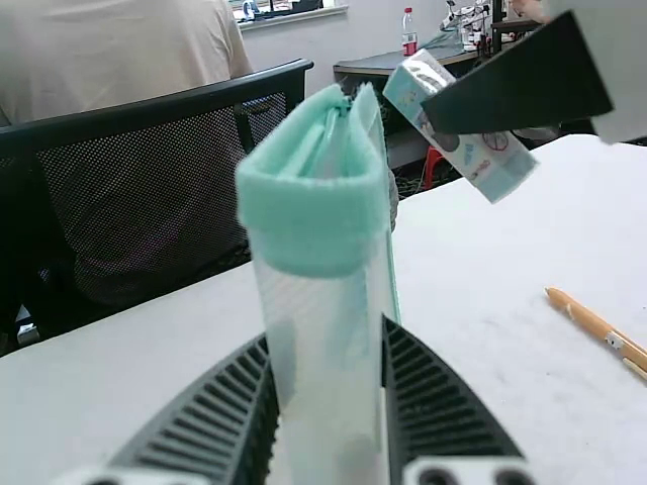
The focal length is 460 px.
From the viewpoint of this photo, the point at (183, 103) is 59.3 centimetres away.
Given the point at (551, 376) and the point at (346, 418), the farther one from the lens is the point at (551, 376).
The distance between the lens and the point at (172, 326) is 42.2 centimetres.
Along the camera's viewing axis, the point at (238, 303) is 42.6 centimetres out.
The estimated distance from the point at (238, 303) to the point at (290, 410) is 32.5 centimetres.
